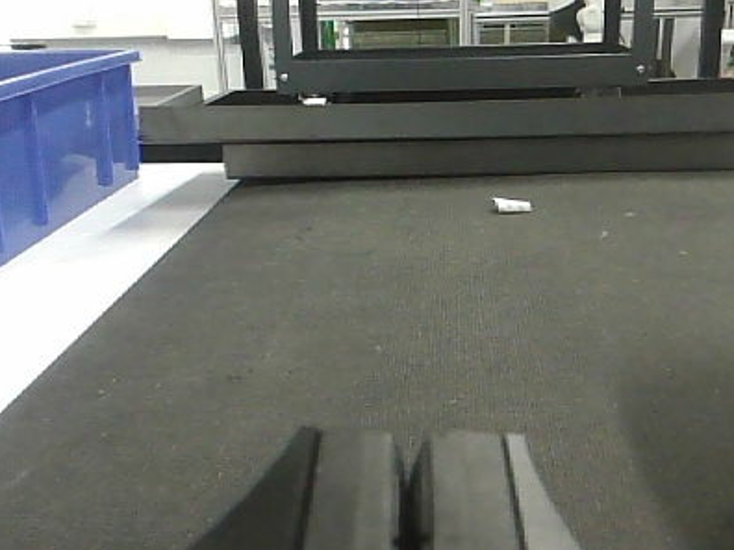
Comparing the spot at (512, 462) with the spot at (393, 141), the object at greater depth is the spot at (393, 141).
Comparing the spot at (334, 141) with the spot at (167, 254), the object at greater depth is the spot at (334, 141).
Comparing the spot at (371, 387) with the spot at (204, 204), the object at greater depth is the spot at (204, 204).
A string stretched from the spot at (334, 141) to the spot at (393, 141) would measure 66 millimetres.
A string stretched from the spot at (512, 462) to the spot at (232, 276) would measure 642 millimetres.
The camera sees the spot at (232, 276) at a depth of 732 millimetres.
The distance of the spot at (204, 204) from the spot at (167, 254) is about 169 millimetres.
